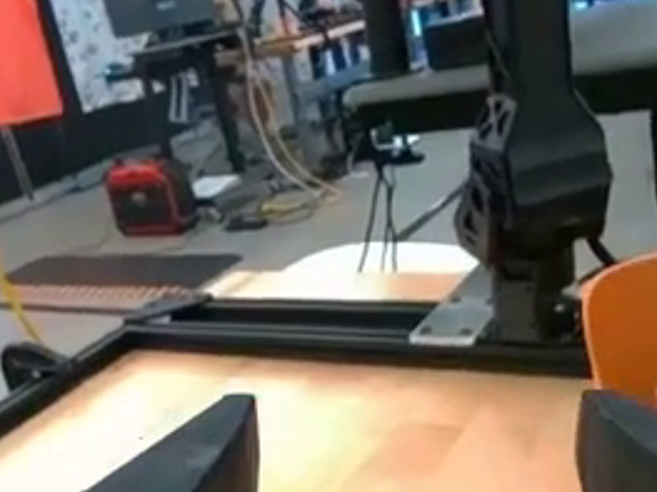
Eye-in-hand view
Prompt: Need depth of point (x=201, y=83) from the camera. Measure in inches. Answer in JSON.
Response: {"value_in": 202.0}

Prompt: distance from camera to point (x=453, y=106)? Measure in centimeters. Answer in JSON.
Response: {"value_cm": 91.1}

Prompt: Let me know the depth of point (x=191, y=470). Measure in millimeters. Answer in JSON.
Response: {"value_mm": 80}

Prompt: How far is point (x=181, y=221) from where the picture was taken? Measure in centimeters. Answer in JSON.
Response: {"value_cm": 449.9}

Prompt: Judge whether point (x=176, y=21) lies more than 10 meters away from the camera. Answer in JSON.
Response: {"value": false}

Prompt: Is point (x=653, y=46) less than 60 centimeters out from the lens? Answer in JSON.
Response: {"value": false}

